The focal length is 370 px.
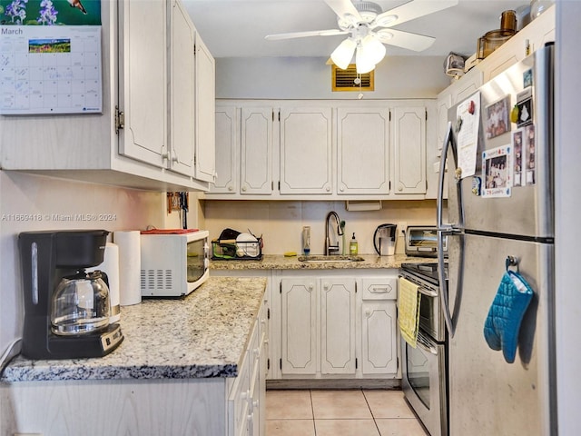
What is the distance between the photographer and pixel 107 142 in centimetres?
100

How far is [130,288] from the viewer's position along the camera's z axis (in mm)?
1543

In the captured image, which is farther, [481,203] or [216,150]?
[216,150]

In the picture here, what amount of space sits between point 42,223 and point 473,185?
146 cm

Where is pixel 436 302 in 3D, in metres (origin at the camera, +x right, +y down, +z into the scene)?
(0.82, 0.48, 2.10)

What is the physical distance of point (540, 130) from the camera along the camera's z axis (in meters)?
1.01

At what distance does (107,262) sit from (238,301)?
21.5 inches

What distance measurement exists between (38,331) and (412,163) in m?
2.76

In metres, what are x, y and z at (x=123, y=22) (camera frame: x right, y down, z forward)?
(-0.46, -0.54, 1.03)

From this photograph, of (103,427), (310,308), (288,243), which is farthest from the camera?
(288,243)

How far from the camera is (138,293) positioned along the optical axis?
1581 mm

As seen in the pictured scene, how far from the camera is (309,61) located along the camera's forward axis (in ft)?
10.2

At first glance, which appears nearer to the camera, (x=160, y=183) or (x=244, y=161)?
(x=160, y=183)

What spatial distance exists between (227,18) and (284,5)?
412 millimetres

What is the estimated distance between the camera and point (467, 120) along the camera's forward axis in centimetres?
141

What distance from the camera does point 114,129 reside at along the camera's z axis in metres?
1.01

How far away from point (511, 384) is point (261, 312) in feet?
3.48

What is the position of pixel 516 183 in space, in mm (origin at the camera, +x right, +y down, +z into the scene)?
(667, -101, 1103)

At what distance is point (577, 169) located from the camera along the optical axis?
3.17 ft

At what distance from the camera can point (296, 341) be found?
109 inches

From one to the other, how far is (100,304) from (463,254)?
4.19 feet

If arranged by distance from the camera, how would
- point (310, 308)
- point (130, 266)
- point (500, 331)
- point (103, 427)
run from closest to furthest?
point (103, 427) < point (500, 331) < point (130, 266) < point (310, 308)

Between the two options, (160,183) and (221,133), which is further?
(221,133)
